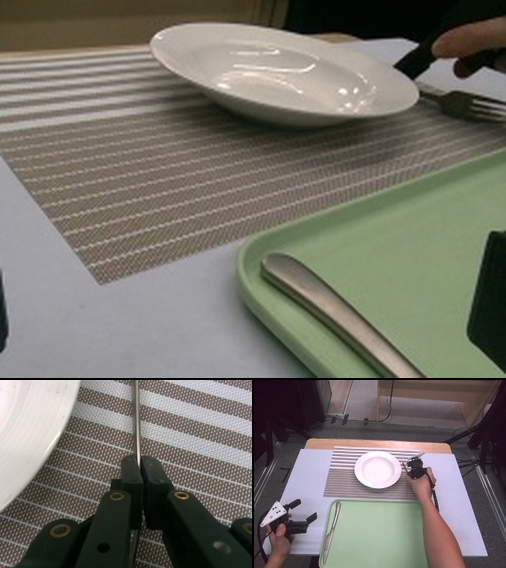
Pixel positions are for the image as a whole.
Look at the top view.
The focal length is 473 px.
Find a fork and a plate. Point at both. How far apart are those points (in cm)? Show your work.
Fork: at (476, 104), depth ≈ 44.4 cm
Plate: at (285, 72), depth ≈ 43.8 cm
Difference across the image ≈ 18.5 cm
Depth difference = 44.4 - 43.8 = 0.6 cm
Distance = sqrt(difference across the image^2 + depth difference^2) = sqrt(18.5^2 + 0.6^2) = 18.5 cm
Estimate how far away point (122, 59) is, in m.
0.444
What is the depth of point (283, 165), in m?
0.309
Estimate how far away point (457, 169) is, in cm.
31.1
